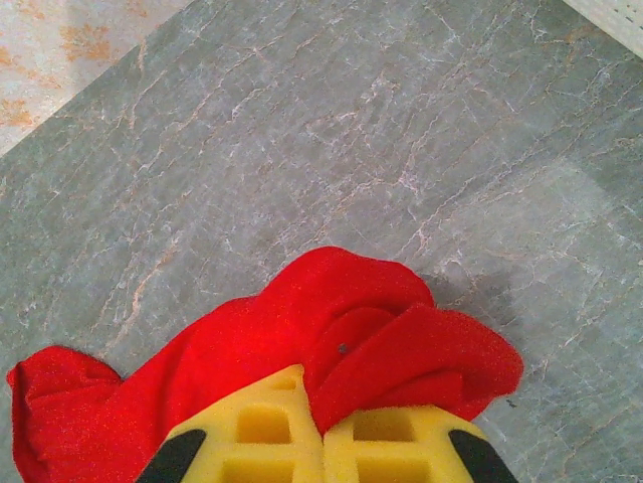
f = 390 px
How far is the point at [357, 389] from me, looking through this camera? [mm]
Around 72 millimeters
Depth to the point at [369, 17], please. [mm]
Around 338 millimeters
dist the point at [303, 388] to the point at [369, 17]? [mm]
Around 343 millimeters
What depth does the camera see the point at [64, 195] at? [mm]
Around 464 millimeters
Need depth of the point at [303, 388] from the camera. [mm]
Around 79 millimeters
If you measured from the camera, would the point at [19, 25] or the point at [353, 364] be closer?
The point at [353, 364]
